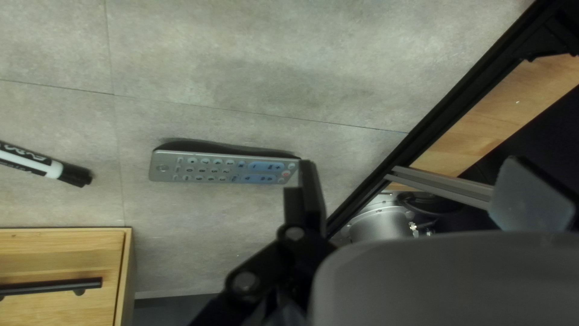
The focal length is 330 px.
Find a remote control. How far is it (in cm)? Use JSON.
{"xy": [188, 161], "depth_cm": 30.3}
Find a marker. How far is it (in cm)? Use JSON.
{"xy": [31, 162], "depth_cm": 28.9}
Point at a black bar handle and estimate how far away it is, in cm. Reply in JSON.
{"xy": [77, 284], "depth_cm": 35.8}
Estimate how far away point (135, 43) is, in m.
0.228
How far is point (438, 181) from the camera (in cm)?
33.0
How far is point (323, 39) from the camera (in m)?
0.249
